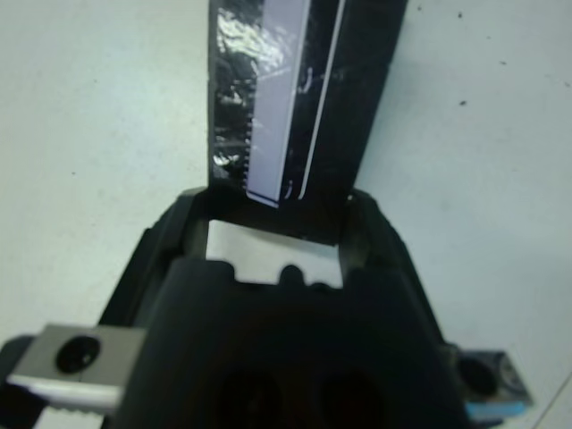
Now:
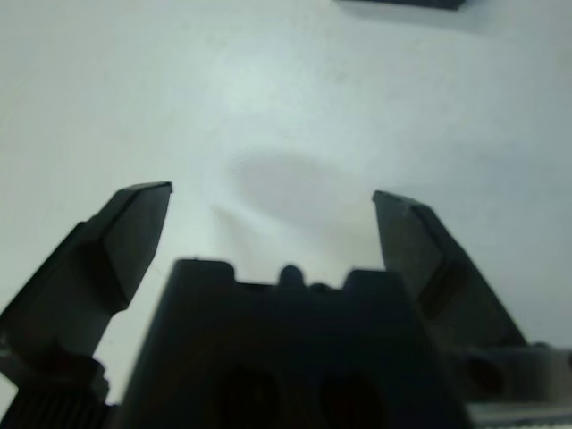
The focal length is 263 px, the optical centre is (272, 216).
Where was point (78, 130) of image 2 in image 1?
out of view
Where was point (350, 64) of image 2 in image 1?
hidden
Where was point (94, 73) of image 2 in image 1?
out of view
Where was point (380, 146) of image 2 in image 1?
hidden
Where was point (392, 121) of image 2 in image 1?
hidden
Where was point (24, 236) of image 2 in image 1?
out of view
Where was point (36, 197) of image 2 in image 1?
out of view
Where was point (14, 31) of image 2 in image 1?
out of view
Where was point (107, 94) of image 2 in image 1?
out of view
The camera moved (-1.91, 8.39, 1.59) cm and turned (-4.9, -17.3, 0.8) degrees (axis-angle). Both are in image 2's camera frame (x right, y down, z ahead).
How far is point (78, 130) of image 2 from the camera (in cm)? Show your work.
Same point in image 1: out of view, so can't triangulate
Estimated depth ~ 17.9 cm
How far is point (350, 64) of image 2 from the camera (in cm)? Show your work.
Same point in image 1: hidden, so can't triangulate
Estimated depth ~ 12.2 cm
